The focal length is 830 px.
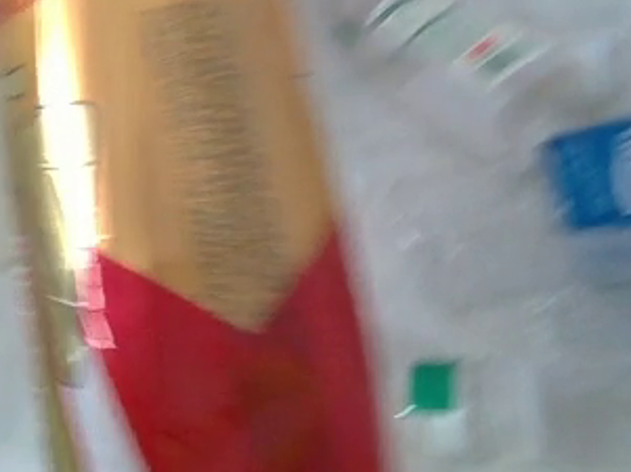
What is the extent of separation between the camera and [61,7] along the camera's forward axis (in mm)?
144

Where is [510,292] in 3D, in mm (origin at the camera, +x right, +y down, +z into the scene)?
(91, 26, 410)

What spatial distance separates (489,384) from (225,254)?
0.263 meters

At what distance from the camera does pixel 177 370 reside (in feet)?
0.461

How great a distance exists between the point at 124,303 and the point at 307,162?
4.4cm

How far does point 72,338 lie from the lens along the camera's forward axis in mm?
142

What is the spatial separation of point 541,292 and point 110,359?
300mm

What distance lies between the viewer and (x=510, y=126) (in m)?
0.400

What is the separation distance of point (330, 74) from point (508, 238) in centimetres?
19.2

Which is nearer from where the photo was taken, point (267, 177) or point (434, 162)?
point (267, 177)

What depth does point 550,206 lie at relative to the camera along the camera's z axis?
434mm

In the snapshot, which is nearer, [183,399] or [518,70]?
[183,399]

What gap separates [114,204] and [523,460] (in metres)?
0.266

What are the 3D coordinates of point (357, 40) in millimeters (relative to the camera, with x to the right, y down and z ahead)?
(29, -137, 576)

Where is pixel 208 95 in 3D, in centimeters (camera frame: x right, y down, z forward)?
(-1.9, -2.6, 14.7)

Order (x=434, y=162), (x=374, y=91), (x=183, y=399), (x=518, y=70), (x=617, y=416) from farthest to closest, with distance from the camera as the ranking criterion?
(x=374, y=91), (x=434, y=162), (x=518, y=70), (x=617, y=416), (x=183, y=399)

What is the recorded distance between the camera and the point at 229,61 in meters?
0.150

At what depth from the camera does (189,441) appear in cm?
14.0

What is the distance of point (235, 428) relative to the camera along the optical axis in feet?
0.469

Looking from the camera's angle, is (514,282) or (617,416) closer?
(617,416)

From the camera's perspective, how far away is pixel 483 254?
429 mm

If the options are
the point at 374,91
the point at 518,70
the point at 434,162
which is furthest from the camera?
the point at 374,91

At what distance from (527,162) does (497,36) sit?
71 millimetres
